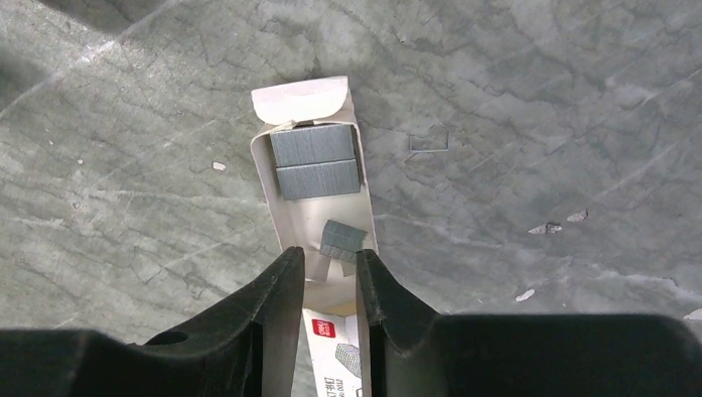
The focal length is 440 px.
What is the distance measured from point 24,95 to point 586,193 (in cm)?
19.2

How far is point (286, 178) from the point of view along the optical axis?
0.471 feet

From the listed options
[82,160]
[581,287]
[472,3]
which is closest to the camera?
[472,3]

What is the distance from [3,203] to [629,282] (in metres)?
0.242

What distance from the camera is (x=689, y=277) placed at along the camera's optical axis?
0.173m

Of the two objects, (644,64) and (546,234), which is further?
(546,234)

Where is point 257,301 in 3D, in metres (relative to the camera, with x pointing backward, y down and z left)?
(-0.095, 0.023, 0.020)

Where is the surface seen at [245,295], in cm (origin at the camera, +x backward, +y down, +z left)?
(-9.9, 2.2, 2.4)

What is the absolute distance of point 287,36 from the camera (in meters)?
0.130

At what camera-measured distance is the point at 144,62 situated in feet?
0.438

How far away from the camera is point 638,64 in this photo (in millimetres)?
134

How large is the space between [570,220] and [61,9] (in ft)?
0.591

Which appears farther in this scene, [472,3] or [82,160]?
[82,160]

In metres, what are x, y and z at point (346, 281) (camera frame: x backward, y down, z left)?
(-0.170, 0.032, 0.002)

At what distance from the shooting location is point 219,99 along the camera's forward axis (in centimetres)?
13.9

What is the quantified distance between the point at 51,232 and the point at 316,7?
0.129 meters

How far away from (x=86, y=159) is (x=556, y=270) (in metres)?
0.179

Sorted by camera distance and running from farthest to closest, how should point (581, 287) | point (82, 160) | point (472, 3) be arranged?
point (581, 287) → point (82, 160) → point (472, 3)

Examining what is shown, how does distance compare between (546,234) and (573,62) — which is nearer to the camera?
(573,62)

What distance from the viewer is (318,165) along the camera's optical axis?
0.142 metres

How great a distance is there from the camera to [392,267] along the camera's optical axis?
17.1 cm

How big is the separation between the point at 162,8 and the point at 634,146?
0.156 metres

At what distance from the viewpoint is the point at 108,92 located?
13.8 centimetres
